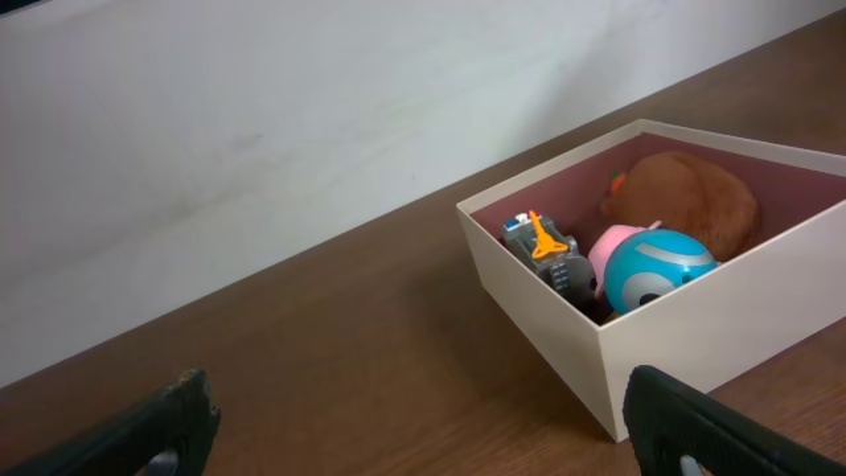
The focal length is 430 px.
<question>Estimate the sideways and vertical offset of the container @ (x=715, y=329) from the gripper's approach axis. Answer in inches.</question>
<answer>6.0in to the right, 2.7in down</answer>
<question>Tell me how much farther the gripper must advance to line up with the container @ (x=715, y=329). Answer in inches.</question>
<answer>4.3in</answer>
